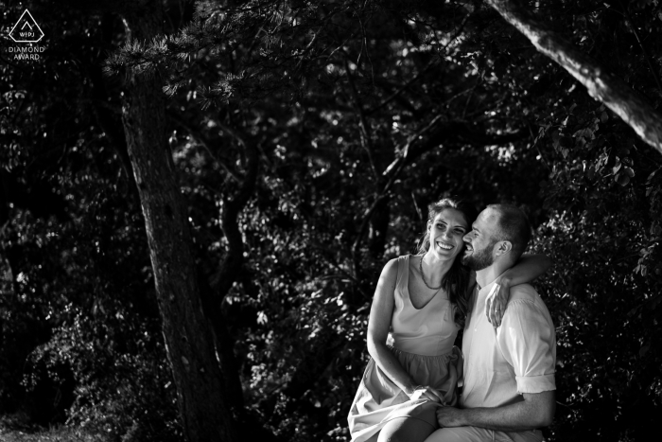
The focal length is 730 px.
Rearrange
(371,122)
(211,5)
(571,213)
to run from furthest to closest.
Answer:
(371,122), (571,213), (211,5)

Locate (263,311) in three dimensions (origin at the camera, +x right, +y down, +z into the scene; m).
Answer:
(-0.64, 0.86, 6.96)

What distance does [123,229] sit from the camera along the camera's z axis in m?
7.00

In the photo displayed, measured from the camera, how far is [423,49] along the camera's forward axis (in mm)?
6441

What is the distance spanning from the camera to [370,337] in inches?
137

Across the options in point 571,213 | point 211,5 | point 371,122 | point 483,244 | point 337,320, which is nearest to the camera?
point 483,244

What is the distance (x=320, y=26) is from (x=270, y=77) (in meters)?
0.38

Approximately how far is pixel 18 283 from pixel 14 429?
1594 mm

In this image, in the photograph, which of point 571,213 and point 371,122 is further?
point 371,122

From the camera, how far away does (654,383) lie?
13.4ft

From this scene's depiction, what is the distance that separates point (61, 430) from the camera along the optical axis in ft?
21.5

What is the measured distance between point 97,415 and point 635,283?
438 cm

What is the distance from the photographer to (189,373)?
5266 mm

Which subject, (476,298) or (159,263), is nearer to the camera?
(476,298)

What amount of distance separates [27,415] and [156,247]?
10.5 ft

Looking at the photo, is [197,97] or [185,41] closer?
[185,41]

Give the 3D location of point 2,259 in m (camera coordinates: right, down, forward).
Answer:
(-3.69, 0.44, 8.25)

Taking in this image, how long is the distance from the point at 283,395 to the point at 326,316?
2.89ft

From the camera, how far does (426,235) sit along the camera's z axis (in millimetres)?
3773

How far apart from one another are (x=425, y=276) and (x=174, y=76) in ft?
5.41

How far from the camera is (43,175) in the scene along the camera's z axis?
7527mm

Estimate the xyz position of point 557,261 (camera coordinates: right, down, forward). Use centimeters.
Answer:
(145, 26, 472)

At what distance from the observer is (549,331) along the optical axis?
9.25 feet
